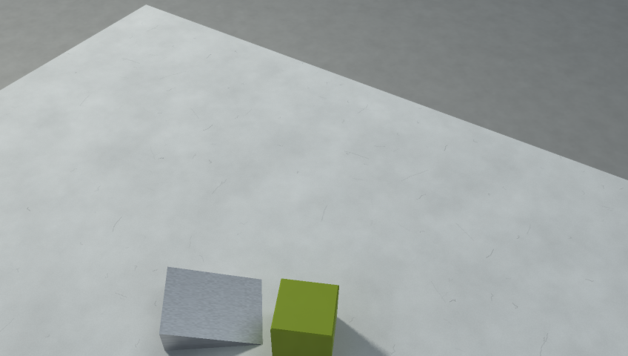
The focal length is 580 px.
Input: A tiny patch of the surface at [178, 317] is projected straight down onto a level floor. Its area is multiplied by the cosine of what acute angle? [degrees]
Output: Roughly 18°
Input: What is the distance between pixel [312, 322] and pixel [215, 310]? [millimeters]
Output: Roughly 85 mm
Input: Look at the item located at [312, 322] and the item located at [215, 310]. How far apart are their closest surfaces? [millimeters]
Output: Roughly 10 mm
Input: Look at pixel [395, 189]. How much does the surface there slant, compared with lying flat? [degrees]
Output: Roughly 0°
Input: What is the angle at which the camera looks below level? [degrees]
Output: Roughly 45°
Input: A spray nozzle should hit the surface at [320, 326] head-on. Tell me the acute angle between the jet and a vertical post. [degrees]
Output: Roughly 0°
